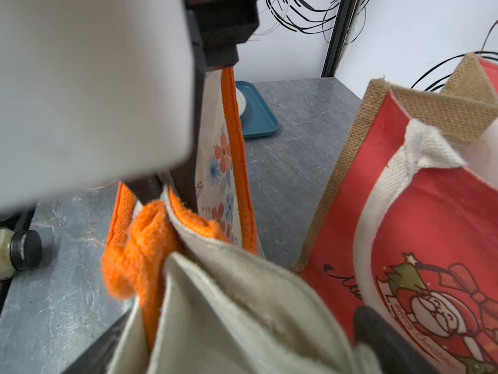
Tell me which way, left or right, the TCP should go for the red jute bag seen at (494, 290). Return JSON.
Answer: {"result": "right"}
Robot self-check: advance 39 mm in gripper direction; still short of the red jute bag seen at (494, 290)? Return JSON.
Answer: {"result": true}
